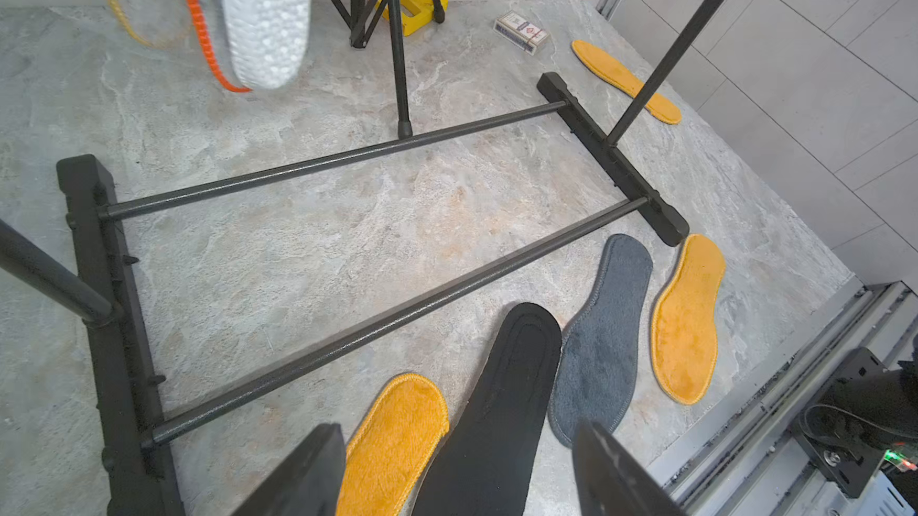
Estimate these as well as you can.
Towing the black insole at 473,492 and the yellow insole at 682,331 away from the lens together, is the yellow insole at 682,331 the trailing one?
no

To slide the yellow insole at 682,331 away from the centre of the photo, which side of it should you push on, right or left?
left

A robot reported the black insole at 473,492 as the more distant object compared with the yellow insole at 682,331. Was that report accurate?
no

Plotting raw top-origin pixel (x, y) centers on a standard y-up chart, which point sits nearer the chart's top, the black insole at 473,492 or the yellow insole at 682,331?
the black insole

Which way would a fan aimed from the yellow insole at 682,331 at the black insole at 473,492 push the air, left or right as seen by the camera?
left

